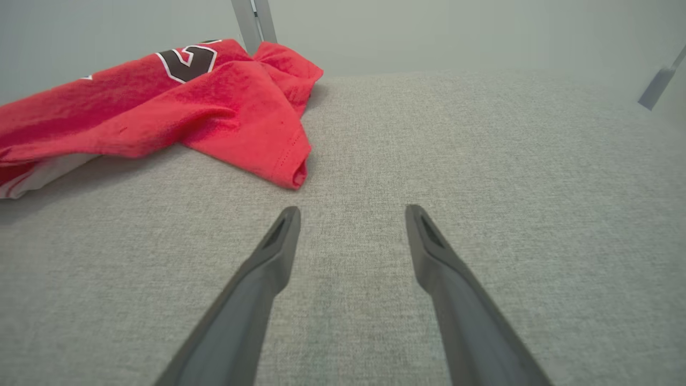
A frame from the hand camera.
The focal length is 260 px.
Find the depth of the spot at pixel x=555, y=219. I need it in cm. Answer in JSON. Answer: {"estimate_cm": 15.4}
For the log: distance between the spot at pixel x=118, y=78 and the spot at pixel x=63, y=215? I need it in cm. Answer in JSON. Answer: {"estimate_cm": 11.4}
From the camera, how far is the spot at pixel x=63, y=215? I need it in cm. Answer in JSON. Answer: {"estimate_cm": 18.2}
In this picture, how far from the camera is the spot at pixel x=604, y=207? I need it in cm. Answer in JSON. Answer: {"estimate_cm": 15.8}
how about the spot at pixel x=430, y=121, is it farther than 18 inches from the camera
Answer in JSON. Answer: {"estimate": false}
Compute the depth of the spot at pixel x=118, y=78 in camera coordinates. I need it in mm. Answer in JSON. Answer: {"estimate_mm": 209}
